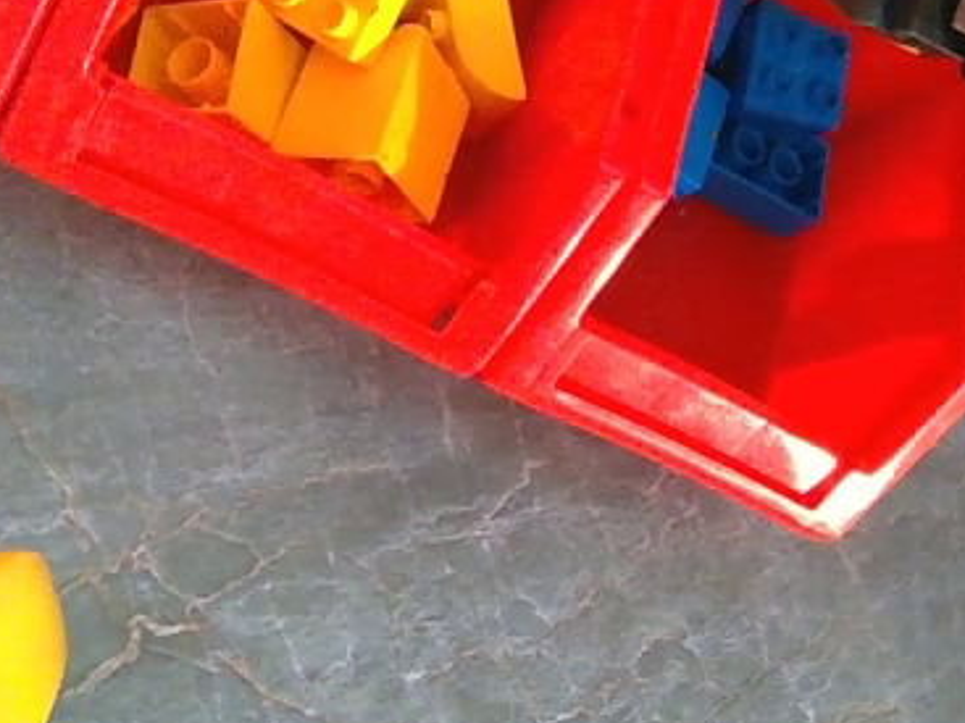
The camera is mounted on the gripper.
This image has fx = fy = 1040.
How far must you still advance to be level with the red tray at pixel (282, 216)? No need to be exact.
Estimated 0.14 m.
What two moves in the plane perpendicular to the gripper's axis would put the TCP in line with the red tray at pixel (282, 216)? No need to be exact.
Shift 0.06 m to the left and 0.03 m down.
